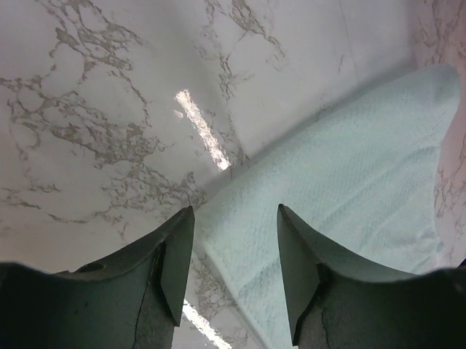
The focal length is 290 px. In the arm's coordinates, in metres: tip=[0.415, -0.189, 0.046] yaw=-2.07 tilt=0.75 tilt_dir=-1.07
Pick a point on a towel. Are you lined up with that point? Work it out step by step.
Towel: at (354, 174)
Going straight down, the gripper lands at: (209, 192)
Offset right in the image ~ 0.125 m
Offset up in the image ~ -0.003 m
Image right, in the arm's axes = (cos(yaw), sin(yaw)) = (cos(-2.07), sin(-2.07)) = (-0.479, -0.878)
Image up, in the arm's axes = (-sin(yaw), cos(yaw)) = (0.878, -0.479)
Move = offset right * image right + offset up * image up = 0.125 * (-0.479, -0.878) + (-0.003) * (0.878, -0.479) = (-0.063, -0.108) m
Target = tip + move = (0.415, -0.189) + (-0.063, -0.108) = (0.352, -0.297) m
Distance to move = sqrt((-0.063)**2 + (-0.108)**2) = 0.125 m
Lined up (within 0.02 m)? 0.125 >= 0.02, so no
